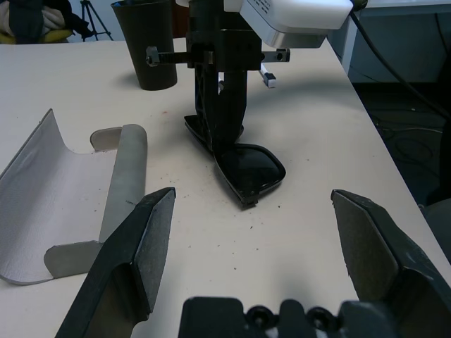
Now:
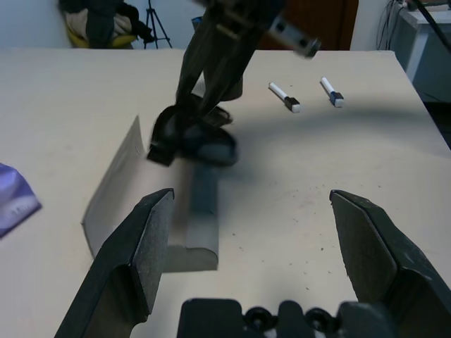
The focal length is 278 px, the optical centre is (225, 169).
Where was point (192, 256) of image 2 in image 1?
hidden
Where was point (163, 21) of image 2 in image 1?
[100, 14]
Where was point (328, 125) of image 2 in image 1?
[261, 105]
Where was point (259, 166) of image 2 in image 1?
[191, 151]
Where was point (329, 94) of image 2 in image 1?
[263, 75]
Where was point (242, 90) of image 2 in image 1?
[176, 77]
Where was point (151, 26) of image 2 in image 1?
[88, 19]
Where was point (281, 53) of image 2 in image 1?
hidden
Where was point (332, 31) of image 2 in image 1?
hidden
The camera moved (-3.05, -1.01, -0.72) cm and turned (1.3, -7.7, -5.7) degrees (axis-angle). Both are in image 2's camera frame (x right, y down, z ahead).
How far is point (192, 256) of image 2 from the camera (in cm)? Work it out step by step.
In image 1: hidden, so can't triangulate
Depth ~ 18.6 cm
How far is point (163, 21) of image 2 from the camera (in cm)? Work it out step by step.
In image 1: (100, 14)
Lens distortion: small
Corrected for the turn = (100, 14) rotated by (-1.3, 7.7, 5.7) degrees = (158, 20)
Parallax in x = 158 - 163 = -5 px, too small to triangulate
Depth ~ 212.0 cm
